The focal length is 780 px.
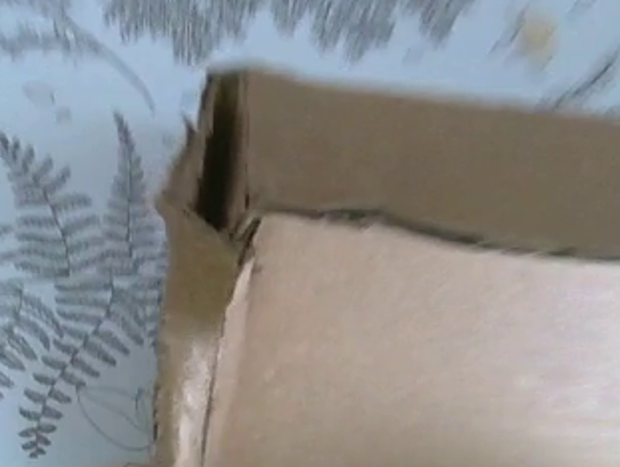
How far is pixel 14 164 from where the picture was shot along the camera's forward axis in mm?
216

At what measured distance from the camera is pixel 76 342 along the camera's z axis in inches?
8.46

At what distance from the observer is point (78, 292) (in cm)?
21.7

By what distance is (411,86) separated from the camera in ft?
0.807

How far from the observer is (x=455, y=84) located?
249 mm

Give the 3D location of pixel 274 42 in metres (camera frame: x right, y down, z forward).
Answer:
(-0.011, -0.058, 0.238)

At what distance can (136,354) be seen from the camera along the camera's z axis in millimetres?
218

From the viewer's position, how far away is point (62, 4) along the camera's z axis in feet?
0.737

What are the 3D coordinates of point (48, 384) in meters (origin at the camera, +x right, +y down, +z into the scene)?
(-0.074, 0.043, 0.212)

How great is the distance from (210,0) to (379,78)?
0.187 ft

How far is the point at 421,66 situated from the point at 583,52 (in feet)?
0.179

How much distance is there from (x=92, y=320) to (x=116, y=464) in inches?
1.62

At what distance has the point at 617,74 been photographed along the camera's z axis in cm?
26.2

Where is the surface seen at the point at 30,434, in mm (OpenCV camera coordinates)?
(-78, 56, 209)

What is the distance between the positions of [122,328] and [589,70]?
16.8 cm

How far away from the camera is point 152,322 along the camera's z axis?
0.723 ft
